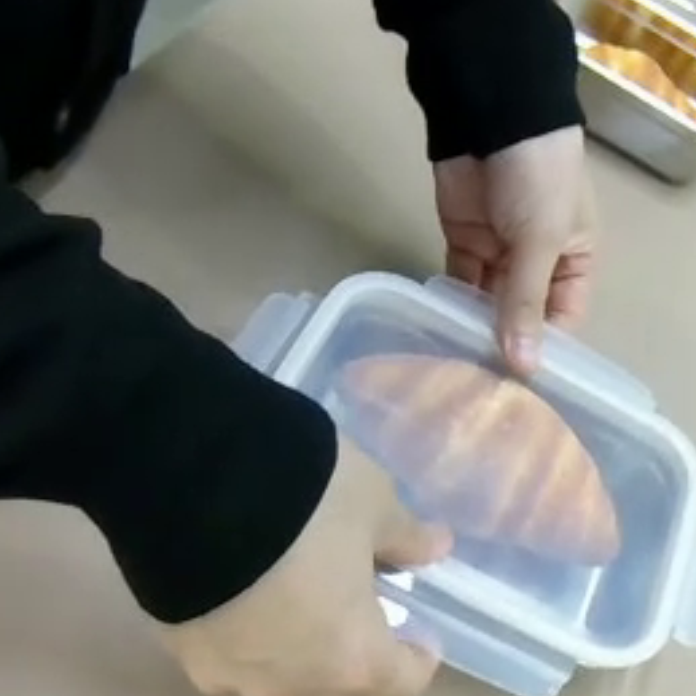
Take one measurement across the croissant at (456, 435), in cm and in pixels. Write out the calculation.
Actual size: about 14.4 cm
Endpoints: (353, 364), (618, 547)
Apparent size = sqrt((618 - 353)^2 + (547 - 364)^2) = 322 px
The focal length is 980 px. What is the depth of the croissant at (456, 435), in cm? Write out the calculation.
Distance from the camera = focal length * actual size / apparent size = 980 * 14.4 / 322 = 43.8 cm
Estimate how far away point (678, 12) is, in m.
0.779
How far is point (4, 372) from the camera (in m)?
0.249
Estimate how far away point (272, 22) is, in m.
0.601
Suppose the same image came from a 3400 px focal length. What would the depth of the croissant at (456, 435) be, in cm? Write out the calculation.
Distance from the camera = focal length * actual size / apparent size = 3400 * 14.4 / 322 = 152.0 cm
